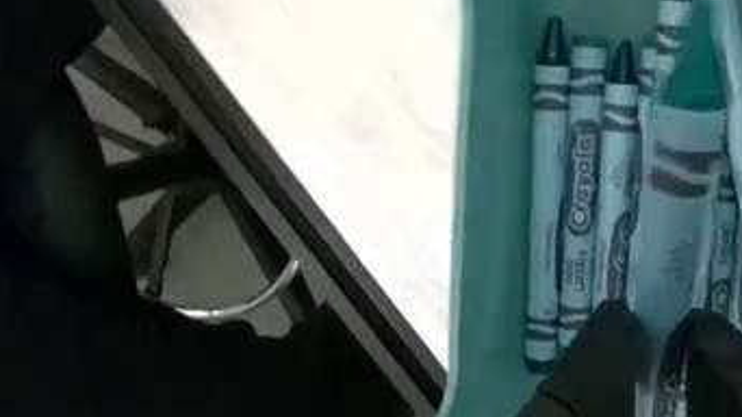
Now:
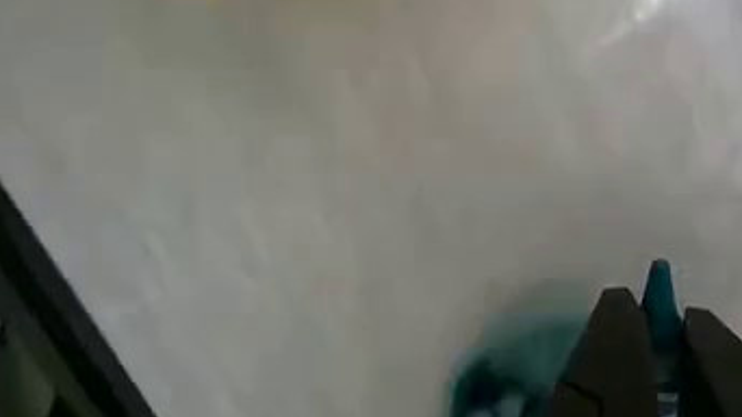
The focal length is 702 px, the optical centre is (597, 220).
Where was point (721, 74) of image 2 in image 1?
out of view
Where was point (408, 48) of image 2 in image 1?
out of view
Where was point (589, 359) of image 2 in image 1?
on the gripper
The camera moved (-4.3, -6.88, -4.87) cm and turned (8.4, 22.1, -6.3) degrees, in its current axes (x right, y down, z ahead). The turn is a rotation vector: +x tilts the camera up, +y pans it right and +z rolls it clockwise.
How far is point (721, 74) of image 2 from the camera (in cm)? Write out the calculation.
In image 1: out of view, so can't triangulate
Depth by eye ≈ 20.7 cm
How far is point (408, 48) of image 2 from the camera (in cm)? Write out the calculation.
In image 1: out of view, so can't triangulate
Depth by eye ≈ 19.3 cm
